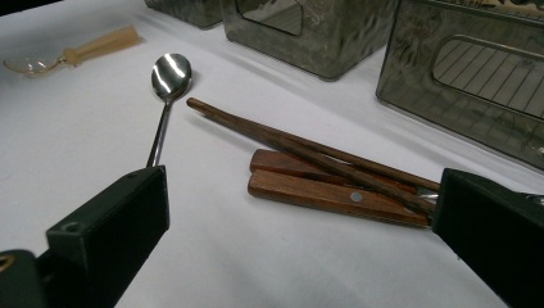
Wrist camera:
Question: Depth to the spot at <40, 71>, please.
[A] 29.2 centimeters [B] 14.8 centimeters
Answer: A

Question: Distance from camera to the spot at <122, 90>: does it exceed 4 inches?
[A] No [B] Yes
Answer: B

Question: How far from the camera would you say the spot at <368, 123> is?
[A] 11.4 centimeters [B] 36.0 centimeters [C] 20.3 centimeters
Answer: C

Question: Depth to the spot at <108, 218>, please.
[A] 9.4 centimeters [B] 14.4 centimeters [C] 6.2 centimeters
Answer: C

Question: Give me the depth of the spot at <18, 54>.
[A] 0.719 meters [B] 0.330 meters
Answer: B

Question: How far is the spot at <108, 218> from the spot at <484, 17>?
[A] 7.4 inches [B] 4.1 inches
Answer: A

